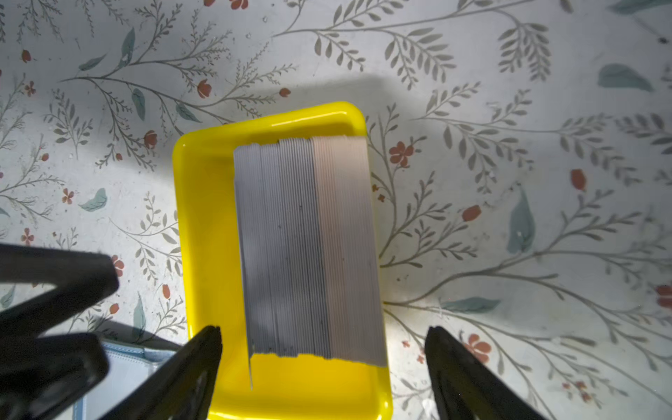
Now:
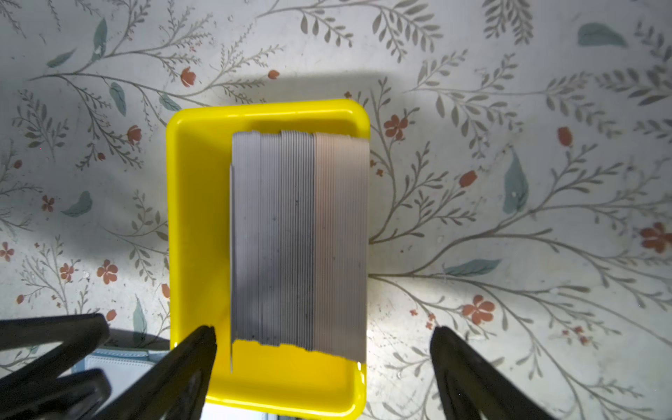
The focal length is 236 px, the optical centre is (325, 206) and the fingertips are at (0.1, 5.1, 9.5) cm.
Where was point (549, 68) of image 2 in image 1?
[565, 107]
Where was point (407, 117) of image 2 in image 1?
[413, 145]
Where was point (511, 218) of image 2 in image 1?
[515, 258]
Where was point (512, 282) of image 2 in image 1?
[511, 326]
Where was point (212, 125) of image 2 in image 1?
[218, 142]
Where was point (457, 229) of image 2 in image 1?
[457, 263]
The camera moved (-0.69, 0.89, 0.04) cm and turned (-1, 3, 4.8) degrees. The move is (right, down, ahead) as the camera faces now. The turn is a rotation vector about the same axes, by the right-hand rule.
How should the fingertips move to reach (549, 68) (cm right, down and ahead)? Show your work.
Match in image 1: (565, 107)
Lens distortion: small, but non-square pixels can throw off triangulation
Depth by eye ≈ 12.2 cm
Right of the camera ≈ 11.6 cm
Down from the camera ≈ -6.7 cm
Offset = (right, down, depth) − fingertips = (11.6, -6.7, 12.2) − (0.1, 5.1, 9.5) = (11.5, -11.8, 2.7) cm
Between the fingers? no
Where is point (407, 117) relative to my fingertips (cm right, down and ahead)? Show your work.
Match in image 1: (413, 145)
Lens distortion: small, but non-square pixels can throw off triangulation
Depth by eye ≈ 13.4 cm
Right of the camera ≈ 4.6 cm
Down from the camera ≈ -4.7 cm
Offset = (right, down, depth) − fingertips = (4.6, -4.7, 13.4) − (0.1, 5.1, 9.5) = (4.5, -9.8, 3.9) cm
Between the fingers? no
